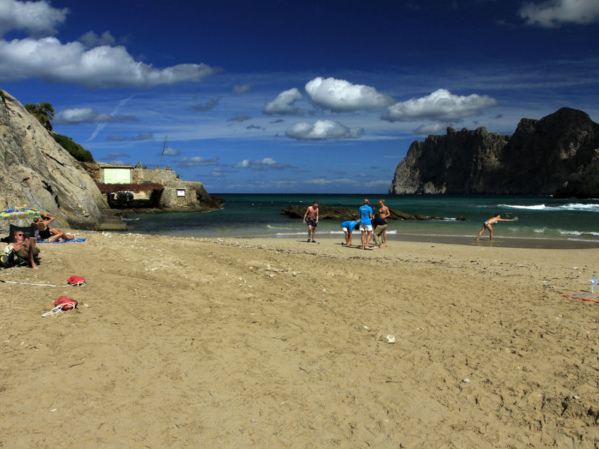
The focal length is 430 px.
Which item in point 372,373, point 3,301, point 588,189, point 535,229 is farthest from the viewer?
point 588,189

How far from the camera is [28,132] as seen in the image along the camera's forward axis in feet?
79.9

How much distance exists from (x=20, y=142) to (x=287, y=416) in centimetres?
2353

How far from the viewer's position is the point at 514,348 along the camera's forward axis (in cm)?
531

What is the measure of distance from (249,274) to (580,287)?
6752mm

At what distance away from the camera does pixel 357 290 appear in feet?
26.1

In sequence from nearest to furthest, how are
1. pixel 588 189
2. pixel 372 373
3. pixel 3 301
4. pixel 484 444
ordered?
pixel 484 444 → pixel 372 373 → pixel 3 301 → pixel 588 189

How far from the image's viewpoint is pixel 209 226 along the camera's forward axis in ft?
93.7

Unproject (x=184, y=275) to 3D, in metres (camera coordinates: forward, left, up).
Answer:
(8.16, 2.19, -0.97)

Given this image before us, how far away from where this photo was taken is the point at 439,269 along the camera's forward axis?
10924 millimetres

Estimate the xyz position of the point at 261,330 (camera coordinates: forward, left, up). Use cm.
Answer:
(577, 51, -142)

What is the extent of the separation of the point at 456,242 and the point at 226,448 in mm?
16906

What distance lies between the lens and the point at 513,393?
14.0ft

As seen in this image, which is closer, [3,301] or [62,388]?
[62,388]

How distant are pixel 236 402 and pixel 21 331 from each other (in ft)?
9.26

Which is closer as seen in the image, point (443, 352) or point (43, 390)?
point (43, 390)

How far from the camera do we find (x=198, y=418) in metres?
3.75

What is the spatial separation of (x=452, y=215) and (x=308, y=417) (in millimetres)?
40027

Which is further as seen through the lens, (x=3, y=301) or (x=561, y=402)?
(x=3, y=301)

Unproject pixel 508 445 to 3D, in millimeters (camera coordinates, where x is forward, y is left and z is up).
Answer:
(3523, -1737, -1843)

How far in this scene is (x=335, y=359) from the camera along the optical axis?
16.4ft

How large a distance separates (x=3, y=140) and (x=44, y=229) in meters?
9.64

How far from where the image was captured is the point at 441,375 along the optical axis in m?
4.64
